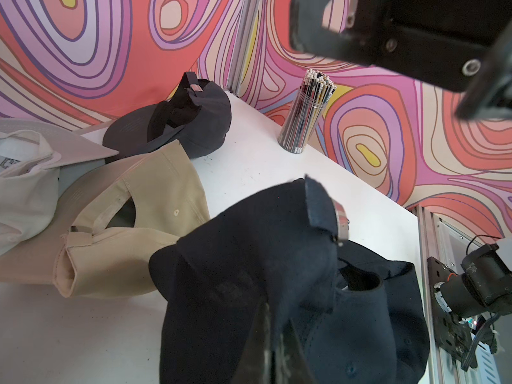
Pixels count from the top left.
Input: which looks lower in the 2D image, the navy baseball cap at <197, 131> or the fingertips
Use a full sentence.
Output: In the 2D image, the fingertips appear lower than the navy baseball cap at <197, 131>.
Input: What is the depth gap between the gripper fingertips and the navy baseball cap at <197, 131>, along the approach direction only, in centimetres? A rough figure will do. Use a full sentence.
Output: Looking down the gripper's axis, the fingertips are behind the navy baseball cap at <197, 131> by 30 cm.
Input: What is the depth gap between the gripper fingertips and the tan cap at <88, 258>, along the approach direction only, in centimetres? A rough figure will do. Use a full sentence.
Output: Looking down the gripper's axis, the fingertips are behind the tan cap at <88, 258> by 7 cm.
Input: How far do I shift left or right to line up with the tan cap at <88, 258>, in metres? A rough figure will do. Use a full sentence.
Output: Lining my fingers up with the tan cap at <88, 258> takes a sideways move of 0.15 m left.
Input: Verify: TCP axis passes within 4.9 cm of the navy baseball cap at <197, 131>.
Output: No
